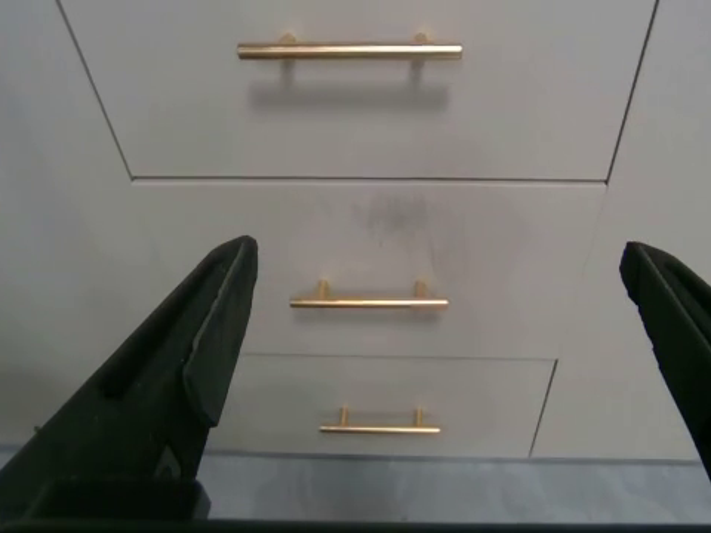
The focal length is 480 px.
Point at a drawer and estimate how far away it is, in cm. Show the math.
Pixel: (507, 113)
Opposite edges: (97, 90), (630, 90)
Apparent size = 630 − 97 = 533 px
Real size ≈ 36.6 cm
Depth = focal length × real size ÷ apparent size = 480 × 36.6 ÷ 533 = 33.0 cm
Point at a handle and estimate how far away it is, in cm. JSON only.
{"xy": [372, 430], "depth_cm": 56.5}
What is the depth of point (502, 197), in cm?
38.3
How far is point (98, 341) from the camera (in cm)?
51.7
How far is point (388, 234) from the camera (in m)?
0.407
